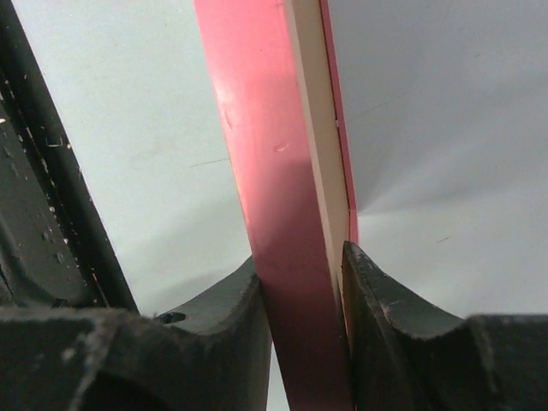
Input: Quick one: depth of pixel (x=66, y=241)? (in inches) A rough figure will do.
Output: Approx. 15 inches.
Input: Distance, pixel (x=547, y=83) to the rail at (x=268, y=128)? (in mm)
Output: Approx. 563 millimetres.
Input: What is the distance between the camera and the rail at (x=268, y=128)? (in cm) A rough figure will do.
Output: Approx. 8 centimetres.
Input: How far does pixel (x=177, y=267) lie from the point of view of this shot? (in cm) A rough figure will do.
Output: Approx. 41 centimetres.
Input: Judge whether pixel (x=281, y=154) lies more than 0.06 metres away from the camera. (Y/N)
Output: Y.
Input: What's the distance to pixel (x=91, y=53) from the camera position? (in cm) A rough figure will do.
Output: Approx. 34 centimetres.
